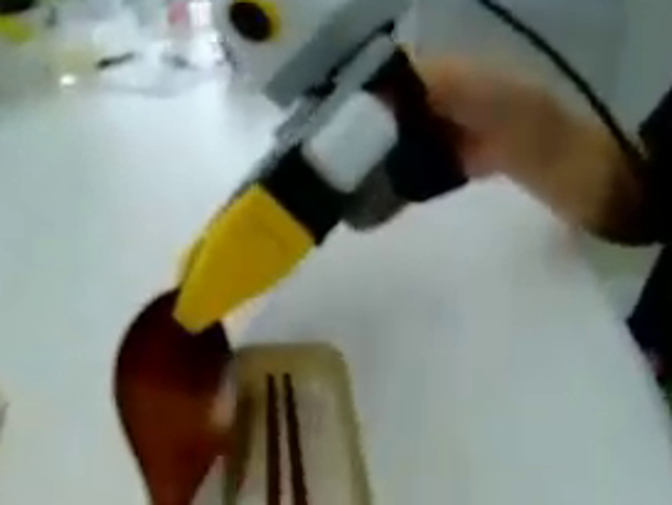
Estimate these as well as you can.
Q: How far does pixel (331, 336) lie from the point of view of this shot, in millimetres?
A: 257 millimetres
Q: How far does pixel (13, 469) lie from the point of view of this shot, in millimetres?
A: 166 millimetres
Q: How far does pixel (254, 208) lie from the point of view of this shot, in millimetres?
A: 156 millimetres
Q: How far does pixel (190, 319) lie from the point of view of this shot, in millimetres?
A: 152 millimetres
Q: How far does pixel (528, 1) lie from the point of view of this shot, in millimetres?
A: 1920 millimetres
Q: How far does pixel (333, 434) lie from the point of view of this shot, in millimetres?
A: 204 millimetres
